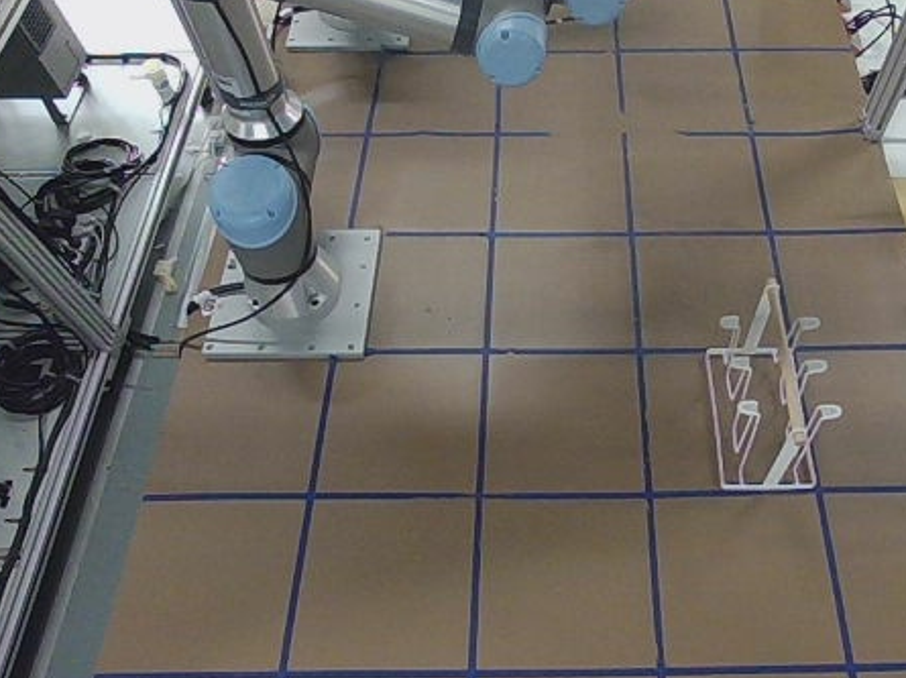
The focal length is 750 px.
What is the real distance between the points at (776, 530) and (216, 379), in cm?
85.9
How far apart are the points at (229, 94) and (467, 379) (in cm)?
50.9
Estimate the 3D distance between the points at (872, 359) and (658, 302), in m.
0.343
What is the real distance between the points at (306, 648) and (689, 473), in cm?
56.4
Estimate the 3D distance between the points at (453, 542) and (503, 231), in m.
0.557
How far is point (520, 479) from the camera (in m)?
1.072
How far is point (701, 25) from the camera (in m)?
1.572
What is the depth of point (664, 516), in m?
1.046
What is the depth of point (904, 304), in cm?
121.8
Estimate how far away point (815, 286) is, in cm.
123.6
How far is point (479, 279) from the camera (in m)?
1.253
